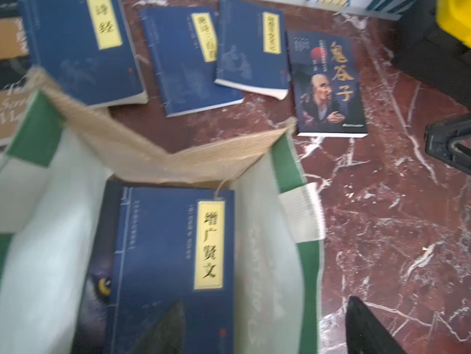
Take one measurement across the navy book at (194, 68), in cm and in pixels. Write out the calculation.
Actual size ≈ 18.8 cm
Edges: (178, 6), (205, 110)
Size in pixels = √((205 − 178)² + (110 − 6)²) = 107 px
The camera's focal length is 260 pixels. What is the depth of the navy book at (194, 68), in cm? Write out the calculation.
Depth = focal length × actual size ÷ size in pixels = 260 × 18.8 ÷ 107 = 45.7 cm
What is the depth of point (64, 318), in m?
0.20
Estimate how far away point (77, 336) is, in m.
0.26
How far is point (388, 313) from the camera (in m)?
0.44
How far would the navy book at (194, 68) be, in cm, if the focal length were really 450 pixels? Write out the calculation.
Depth = focal length × actual size ÷ size in pixels = 450 × 18.8 ÷ 107 = 79.1 cm
